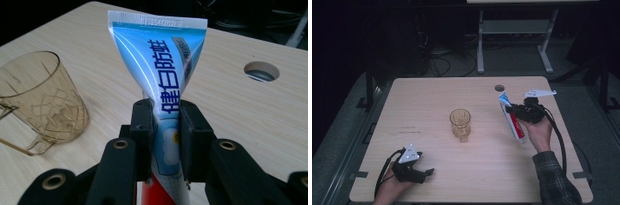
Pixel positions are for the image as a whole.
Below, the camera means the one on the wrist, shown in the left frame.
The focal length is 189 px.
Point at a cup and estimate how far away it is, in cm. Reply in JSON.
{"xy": [36, 101], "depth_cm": 19.2}
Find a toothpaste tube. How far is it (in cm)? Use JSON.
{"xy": [162, 62], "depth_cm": 9.7}
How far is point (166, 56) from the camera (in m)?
0.10
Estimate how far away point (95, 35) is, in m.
0.45
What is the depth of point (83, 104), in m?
0.26
